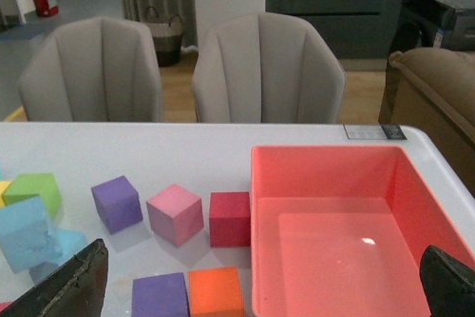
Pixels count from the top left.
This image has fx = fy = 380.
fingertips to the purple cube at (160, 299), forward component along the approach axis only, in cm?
22.2 centimeters
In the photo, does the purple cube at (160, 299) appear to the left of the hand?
Yep
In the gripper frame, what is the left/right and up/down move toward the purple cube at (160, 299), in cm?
Left: 9.2 centimeters, down: 27.1 centimeters
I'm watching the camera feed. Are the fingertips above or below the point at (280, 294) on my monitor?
Above
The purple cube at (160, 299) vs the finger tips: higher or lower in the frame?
Lower
